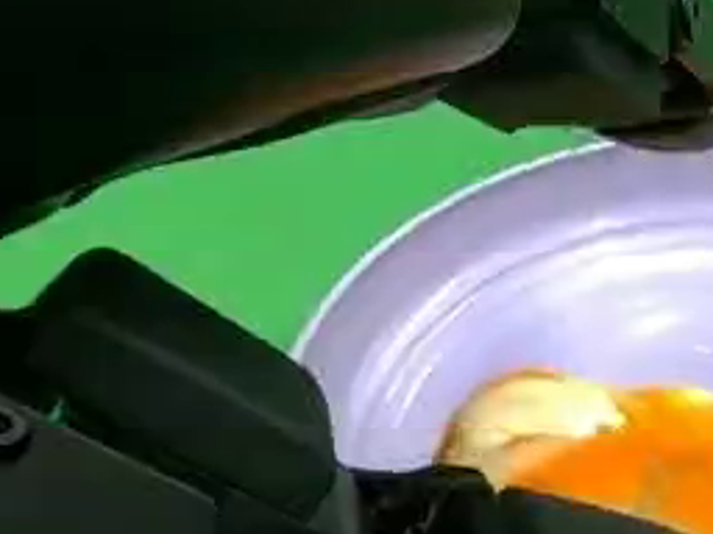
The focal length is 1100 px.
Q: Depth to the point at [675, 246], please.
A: It's about 0.282 m away.
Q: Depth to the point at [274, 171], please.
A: It's about 0.371 m away.
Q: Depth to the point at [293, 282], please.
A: It's about 0.320 m away.
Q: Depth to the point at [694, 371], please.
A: It's about 0.253 m away.
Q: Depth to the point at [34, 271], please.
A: It's about 0.349 m away.
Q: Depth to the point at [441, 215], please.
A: It's about 0.277 m away.
